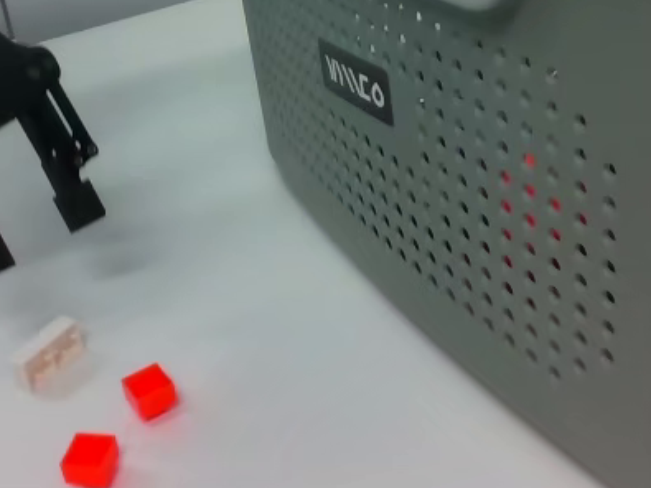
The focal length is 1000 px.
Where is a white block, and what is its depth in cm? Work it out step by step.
Position in the image: (48, 355)
Edge pixels: (20, 381), (81, 326)
Size in the image = √((81 − 20)² + (381 − 326)²) = 82 px
Actual size ≈ 3.7 cm
Depth = focal length × actual size / size in the image = 1000 × 3.7 / 82 = 45.1 cm
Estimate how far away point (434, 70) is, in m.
0.320
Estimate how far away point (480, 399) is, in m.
0.368
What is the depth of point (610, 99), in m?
0.250
